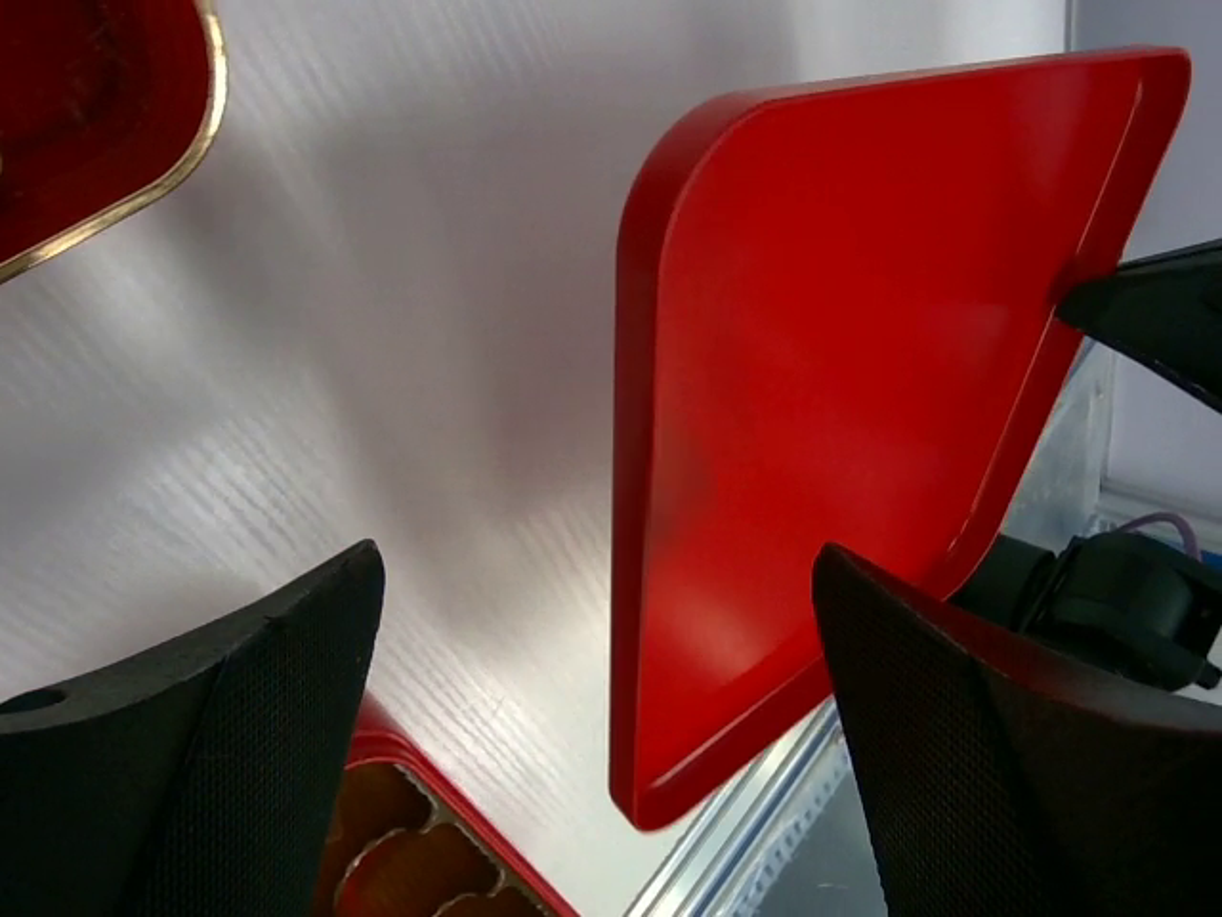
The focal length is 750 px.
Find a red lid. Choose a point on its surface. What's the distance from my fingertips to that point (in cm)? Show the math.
Where the fingertips would meet: at (595, 554), depth ≈ 14.9 cm
Red lid: at (850, 256), depth ≈ 16.4 cm
Forward = object depth - fingertip depth = 16.4 - 14.9 = 1.5 cm
Right of the fingertips ≈ 5.5 cm
Down from the fingertips ≈ -6.3 cm
Straight-line distance = sqrt(forward^2 + right^2 + down^2) = sqrt(1.5^2 + 5.5^2 + (-6.3)^2) = 8.5 cm
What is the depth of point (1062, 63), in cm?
17.3
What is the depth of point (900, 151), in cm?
15.7
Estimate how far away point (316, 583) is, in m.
0.114
